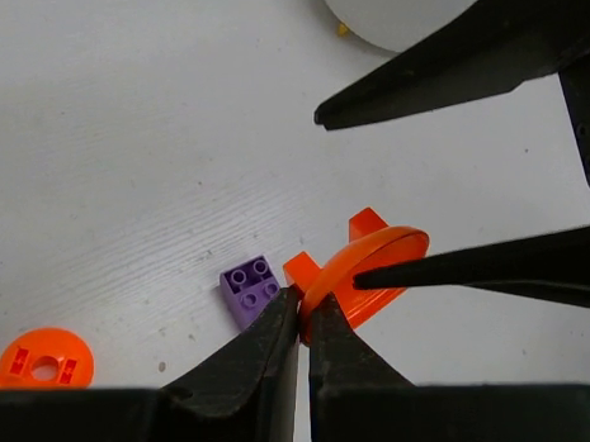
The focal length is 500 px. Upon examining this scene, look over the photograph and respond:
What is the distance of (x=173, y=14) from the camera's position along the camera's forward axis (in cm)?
39.8

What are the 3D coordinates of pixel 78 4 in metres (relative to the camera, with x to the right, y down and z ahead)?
(-0.155, -0.155, 0.371)

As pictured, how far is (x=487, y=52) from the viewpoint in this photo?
4.27 inches

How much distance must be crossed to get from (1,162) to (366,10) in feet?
0.965

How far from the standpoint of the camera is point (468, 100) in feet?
0.455

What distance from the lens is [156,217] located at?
1.081 feet

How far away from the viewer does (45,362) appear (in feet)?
0.887

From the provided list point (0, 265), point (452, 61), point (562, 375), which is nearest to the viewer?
point (452, 61)

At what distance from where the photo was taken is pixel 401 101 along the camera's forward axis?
0.127 meters

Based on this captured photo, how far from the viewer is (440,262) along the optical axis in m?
0.112

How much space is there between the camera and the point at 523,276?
0.103 metres

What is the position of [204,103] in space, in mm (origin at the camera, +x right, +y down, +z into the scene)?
(-66, -87, 377)

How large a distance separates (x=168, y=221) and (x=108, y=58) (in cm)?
12.8

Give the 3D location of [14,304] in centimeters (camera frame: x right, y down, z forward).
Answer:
(-15.6, 4.7, 28.2)

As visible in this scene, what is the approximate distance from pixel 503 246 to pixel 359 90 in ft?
0.167

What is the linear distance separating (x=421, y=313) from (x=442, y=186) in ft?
0.394

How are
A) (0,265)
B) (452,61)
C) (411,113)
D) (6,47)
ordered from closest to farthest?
(452,61), (411,113), (0,265), (6,47)

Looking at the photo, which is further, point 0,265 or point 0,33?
point 0,33

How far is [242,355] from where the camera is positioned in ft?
0.306

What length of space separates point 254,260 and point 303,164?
101mm

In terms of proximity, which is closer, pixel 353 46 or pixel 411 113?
pixel 411 113

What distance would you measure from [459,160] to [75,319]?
340mm

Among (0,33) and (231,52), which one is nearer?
(0,33)
